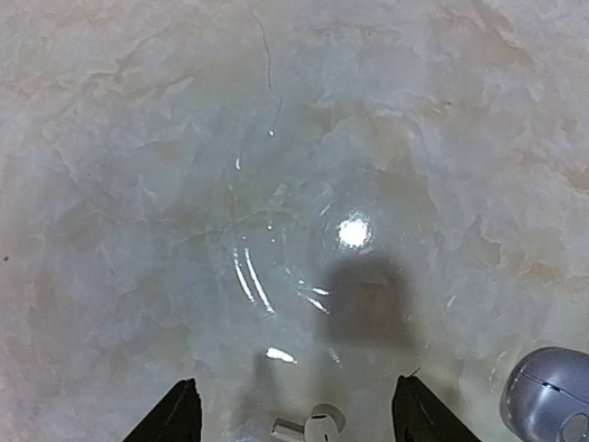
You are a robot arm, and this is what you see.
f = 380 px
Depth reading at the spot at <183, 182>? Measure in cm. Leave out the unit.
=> 18.7
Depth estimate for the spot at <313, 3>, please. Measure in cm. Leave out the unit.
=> 18.8
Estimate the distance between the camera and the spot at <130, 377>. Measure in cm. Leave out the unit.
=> 17.9
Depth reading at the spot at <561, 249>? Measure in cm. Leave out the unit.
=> 15.3
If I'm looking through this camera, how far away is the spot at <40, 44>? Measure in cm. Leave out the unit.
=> 22.3
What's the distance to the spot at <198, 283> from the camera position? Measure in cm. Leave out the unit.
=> 17.9
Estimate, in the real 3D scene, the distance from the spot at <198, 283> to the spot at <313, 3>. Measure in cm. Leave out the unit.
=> 16.1
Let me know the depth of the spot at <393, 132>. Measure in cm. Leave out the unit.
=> 17.3
